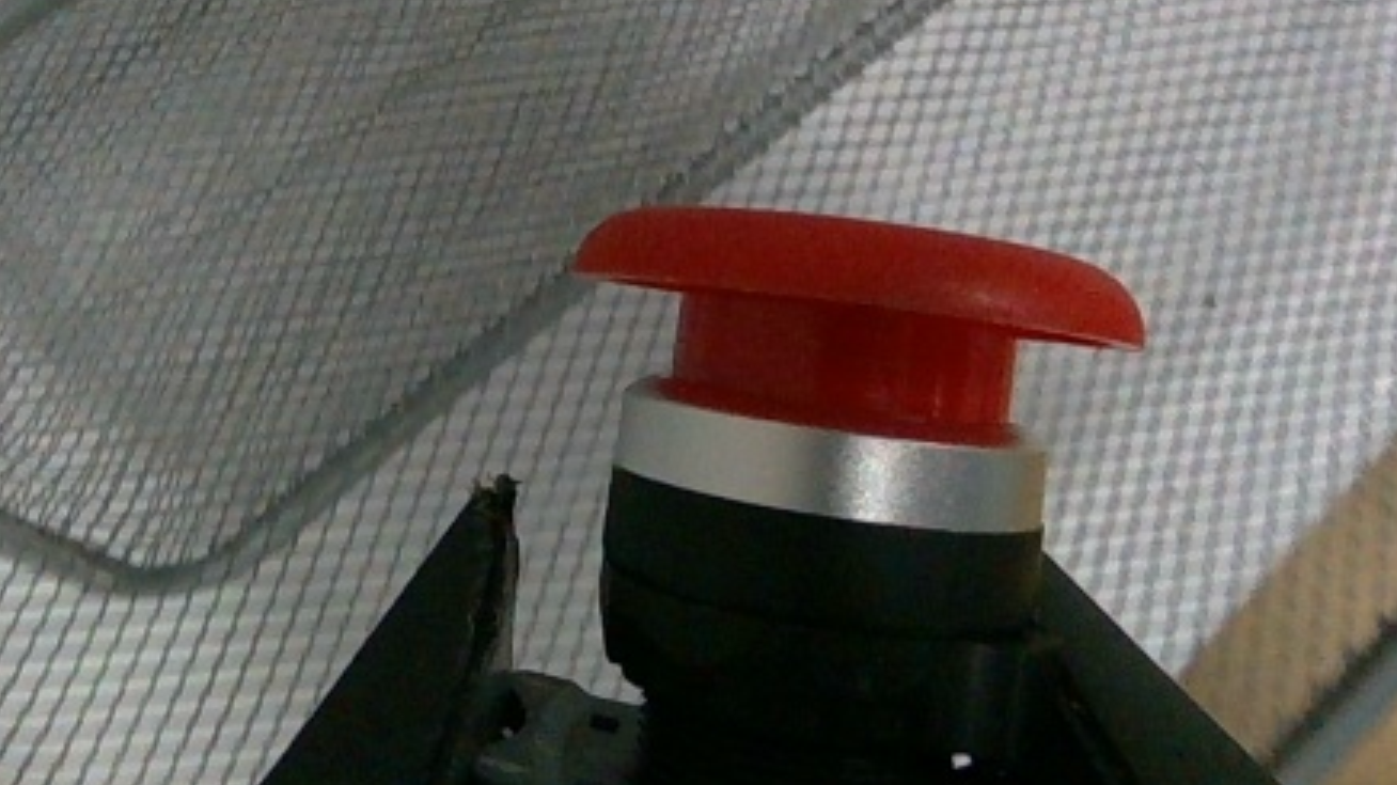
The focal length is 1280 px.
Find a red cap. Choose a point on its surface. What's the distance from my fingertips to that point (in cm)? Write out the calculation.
Where the fingertips would meet: pixel (719, 503), depth ≈ 10.2 cm
Red cap: pixel (818, 318), depth ≈ 8.0 cm
Ahead = object depth - fingertip depth = 8.0 - 10.2 = -2.2 cm
Right of the fingertips ≈ 0.4 cm
Down from the fingertips ≈ -1.6 cm
Total distance = √(ahead² + right² + down²) = √((-2.2)² + 0.4² + (-1.6)²) = 2.7 cm
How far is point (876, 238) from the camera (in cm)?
7.7
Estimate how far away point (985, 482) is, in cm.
7.8
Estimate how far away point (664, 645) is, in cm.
7.9
